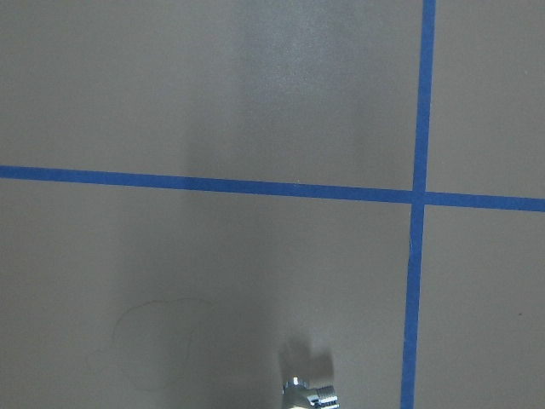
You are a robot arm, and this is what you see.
Q1. Determine the distance from pixel [446, 150] to pixel [368, 281]. Measure in cm.
A1. 11.9 cm

Q2. What's the depth of pixel [207, 251] in this frame? Measure in cm.
A2. 30.7 cm

Q3. camera to pixel [218, 331] distance pls
Measure in cm.
A3. 30.5 cm

